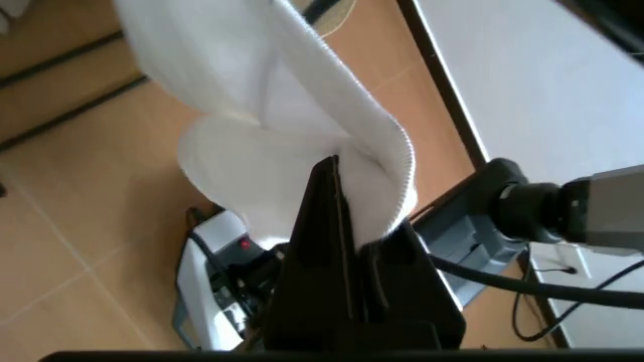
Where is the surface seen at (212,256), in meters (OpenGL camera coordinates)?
(-0.311, -0.229, -0.972)

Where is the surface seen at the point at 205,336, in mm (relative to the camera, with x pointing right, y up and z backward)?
(-327, -458, -953)

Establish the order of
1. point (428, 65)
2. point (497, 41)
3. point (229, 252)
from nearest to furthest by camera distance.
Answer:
point (229, 252), point (497, 41), point (428, 65)

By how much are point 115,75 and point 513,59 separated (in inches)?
57.73

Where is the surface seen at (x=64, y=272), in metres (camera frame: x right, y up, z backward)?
(-0.811, -0.299, -1.048)

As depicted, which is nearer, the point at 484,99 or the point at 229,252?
the point at 229,252

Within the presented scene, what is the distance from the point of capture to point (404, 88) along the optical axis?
5.212 feet

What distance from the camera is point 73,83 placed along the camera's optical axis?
1.072m

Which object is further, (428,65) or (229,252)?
(428,65)

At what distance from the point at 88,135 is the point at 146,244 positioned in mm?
413

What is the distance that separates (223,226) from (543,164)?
135.4 cm

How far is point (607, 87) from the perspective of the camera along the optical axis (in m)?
1.089

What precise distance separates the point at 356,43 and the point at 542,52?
725 millimetres

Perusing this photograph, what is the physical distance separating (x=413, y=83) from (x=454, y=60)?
0.676 feet

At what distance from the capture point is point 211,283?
988 millimetres

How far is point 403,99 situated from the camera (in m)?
1.584

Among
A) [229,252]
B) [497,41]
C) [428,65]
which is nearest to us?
[229,252]

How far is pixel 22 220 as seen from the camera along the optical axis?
1020mm

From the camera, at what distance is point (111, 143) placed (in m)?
1.116

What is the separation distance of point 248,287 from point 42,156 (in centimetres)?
77.3

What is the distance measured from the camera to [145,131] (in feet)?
3.793

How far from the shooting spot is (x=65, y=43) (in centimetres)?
106.5

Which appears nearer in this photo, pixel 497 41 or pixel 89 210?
pixel 89 210
